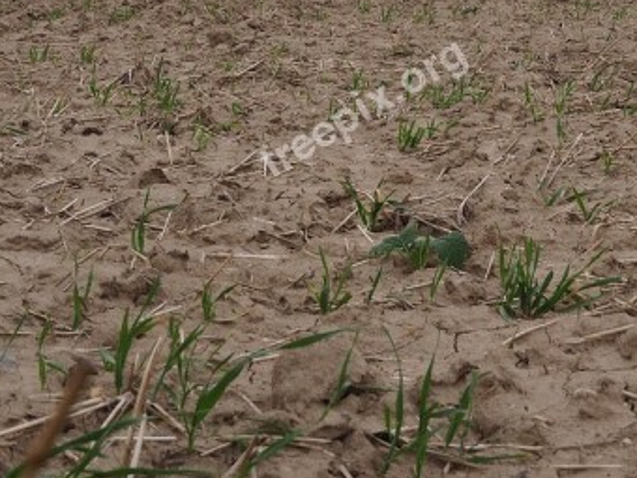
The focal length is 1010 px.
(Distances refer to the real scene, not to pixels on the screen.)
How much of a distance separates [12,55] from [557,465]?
5406mm

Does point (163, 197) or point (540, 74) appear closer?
point (163, 197)

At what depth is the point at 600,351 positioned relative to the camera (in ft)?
10.2

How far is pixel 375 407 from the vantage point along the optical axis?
9.36 feet

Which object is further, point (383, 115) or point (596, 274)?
point (383, 115)

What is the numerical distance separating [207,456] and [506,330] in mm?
1110

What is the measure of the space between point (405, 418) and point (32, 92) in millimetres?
3867

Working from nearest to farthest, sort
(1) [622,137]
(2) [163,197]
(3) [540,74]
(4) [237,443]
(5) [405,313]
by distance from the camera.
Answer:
(4) [237,443] < (5) [405,313] < (2) [163,197] < (1) [622,137] < (3) [540,74]

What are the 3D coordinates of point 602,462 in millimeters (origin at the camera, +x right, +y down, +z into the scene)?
(738, 577, 2606)

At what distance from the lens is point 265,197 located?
4.46 metres

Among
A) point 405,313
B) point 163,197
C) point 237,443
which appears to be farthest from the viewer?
point 163,197

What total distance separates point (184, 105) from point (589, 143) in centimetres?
228

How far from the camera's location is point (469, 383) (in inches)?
115

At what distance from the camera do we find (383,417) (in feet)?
9.22

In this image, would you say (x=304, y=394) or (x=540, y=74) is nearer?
(x=304, y=394)

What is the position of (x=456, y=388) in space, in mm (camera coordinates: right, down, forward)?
(402, 433, 2939)

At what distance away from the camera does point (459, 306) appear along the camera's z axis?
3.44m

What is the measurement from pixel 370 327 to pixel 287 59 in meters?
4.12

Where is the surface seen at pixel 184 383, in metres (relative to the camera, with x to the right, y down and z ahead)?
(-0.36, 0.39, 2.83)

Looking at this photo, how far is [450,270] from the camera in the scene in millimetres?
3706

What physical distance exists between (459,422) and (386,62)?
181 inches

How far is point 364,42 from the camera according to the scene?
7611 mm

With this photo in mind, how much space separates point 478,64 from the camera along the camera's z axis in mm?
6875
